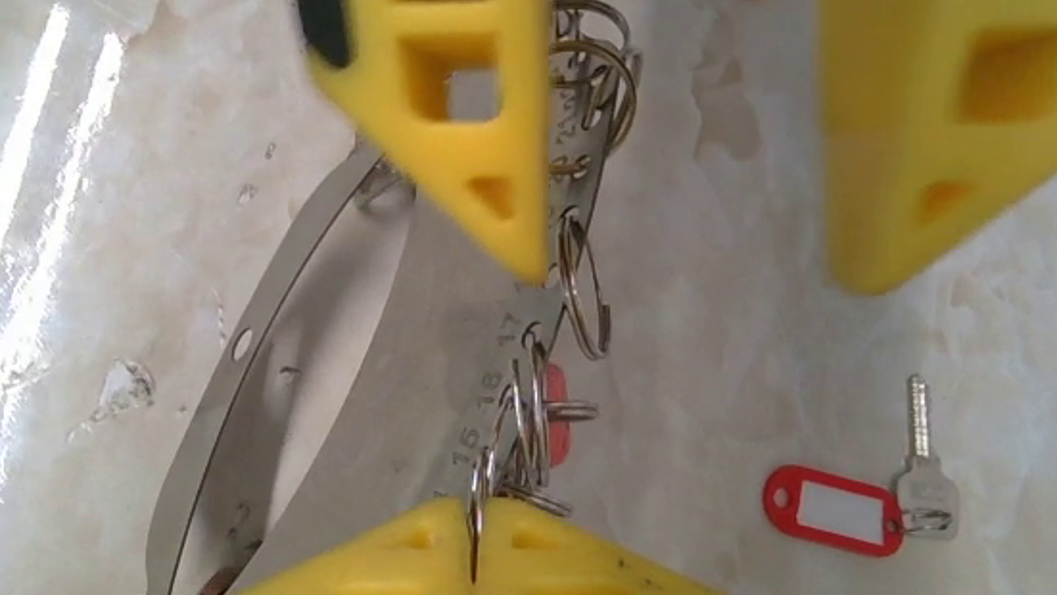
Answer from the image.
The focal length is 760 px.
**Question:** From this photo, how wide is the red-tagged key at (820, 507)? Use centimetres.
**Answer:** 2.2

